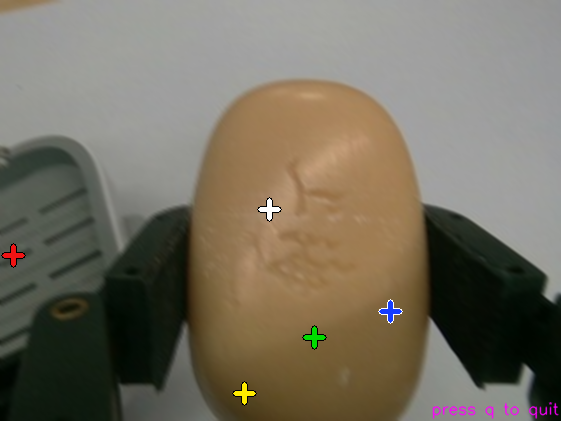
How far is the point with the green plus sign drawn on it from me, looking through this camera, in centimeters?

7.3 centimetres.

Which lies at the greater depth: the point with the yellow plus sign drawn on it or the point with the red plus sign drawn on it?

The point with the red plus sign drawn on it.

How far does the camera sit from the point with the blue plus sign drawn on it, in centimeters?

7.7 centimetres.

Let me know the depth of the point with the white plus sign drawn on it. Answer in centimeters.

8.0 centimetres.

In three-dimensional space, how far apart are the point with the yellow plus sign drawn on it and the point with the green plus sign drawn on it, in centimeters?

1.8 centimetres.

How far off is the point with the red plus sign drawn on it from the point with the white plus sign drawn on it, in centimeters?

13.7 centimetres.

